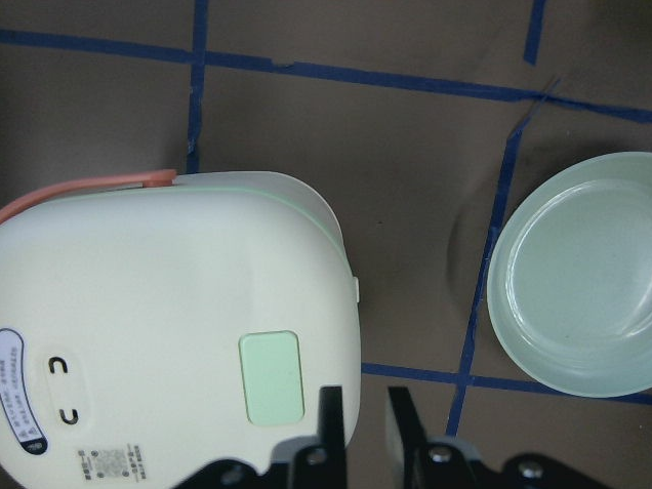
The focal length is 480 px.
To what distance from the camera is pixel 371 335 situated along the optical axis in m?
0.401

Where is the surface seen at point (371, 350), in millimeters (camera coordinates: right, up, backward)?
(39, -90, -404)

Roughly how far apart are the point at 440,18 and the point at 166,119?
217 millimetres

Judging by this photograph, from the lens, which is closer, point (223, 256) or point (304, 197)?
point (223, 256)

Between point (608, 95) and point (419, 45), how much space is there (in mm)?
147

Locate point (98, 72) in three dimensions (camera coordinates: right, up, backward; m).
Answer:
(-0.170, 0.129, -0.358)

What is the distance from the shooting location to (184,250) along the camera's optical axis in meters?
0.204

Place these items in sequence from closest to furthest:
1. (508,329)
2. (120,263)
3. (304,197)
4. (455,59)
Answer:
(120,263), (304,197), (455,59), (508,329)

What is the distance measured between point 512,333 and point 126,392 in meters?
0.293

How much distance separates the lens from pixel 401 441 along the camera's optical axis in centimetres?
11.9

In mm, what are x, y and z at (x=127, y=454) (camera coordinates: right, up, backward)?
(-90, -95, -215)

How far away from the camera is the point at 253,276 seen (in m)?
0.206

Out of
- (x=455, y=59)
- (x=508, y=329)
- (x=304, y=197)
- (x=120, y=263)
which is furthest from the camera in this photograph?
(x=508, y=329)

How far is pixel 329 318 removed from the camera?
211 millimetres

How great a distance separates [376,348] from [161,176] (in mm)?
246

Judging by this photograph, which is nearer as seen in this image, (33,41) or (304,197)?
(304,197)

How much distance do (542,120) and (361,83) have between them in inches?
5.53

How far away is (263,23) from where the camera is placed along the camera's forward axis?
1.142 feet

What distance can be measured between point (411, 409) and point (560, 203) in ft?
0.929

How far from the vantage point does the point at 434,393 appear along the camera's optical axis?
1.354 feet

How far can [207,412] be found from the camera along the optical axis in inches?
8.40

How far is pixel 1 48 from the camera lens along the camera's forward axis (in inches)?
13.98
